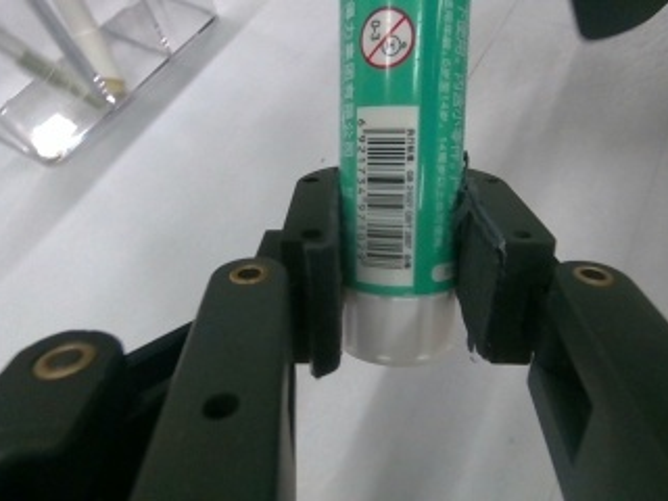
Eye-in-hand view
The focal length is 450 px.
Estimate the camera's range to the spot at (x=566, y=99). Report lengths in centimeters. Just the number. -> 20.3
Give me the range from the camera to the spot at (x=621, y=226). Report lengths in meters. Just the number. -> 0.169
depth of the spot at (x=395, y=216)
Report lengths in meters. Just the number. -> 0.081
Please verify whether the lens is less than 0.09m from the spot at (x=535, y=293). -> Yes.
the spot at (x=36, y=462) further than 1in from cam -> Yes.
